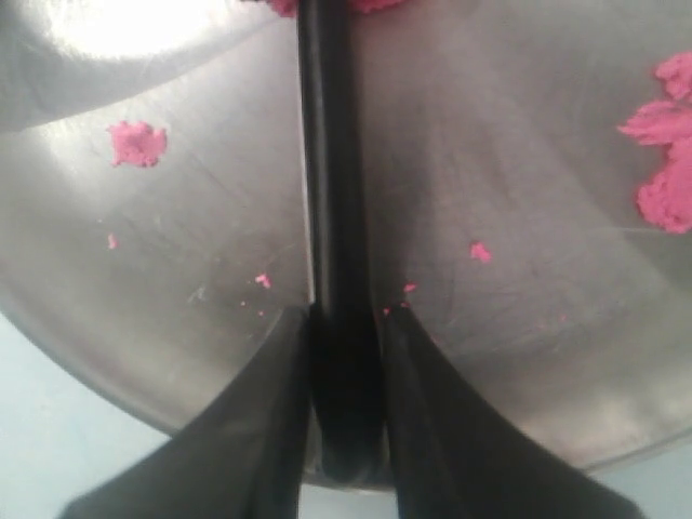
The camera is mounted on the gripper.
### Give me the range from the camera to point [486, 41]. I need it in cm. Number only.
11.3

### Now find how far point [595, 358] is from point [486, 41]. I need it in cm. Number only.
7.2

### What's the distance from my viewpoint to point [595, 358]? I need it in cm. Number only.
11.6

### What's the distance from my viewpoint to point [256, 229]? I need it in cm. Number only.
12.2

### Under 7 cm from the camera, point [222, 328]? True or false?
False

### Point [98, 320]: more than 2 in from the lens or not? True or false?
True

